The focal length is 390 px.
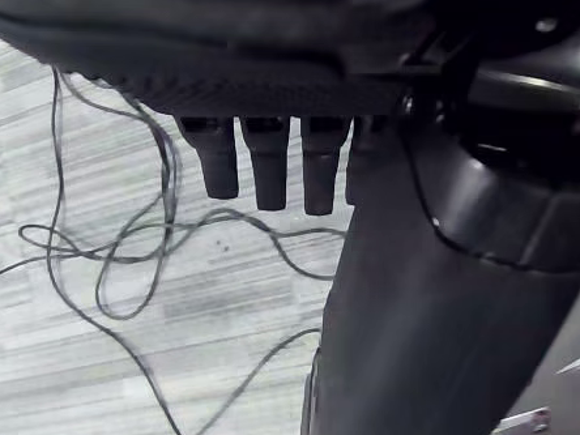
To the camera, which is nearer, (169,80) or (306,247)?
(169,80)

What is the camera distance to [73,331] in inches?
30.12

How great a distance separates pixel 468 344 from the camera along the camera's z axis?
0.06 meters

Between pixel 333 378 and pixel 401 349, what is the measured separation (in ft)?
0.08

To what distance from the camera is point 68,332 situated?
2.521 feet

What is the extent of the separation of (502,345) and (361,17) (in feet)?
0.17

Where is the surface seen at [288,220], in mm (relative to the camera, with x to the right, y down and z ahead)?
(-4, 7, 661)

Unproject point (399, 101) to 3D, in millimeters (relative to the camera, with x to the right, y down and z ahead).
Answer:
(18, -19, 65)

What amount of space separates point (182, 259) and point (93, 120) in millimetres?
302

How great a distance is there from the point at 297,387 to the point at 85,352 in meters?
0.40

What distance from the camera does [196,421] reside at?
2.287ft

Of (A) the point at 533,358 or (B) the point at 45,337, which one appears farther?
(B) the point at 45,337

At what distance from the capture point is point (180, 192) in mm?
714

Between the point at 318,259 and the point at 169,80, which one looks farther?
the point at 318,259

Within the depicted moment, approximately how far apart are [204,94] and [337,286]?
47 mm

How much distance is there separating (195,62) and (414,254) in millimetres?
44

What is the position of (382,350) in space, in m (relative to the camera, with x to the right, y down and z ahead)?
(0.017, 0.026, 0.073)

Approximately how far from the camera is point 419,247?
0.196ft

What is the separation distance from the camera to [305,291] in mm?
650

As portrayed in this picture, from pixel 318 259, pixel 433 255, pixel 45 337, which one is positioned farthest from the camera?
pixel 45 337

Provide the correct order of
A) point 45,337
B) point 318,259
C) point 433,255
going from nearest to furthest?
point 433,255
point 318,259
point 45,337

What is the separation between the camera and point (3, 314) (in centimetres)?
80.8

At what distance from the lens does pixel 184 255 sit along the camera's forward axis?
0.71m
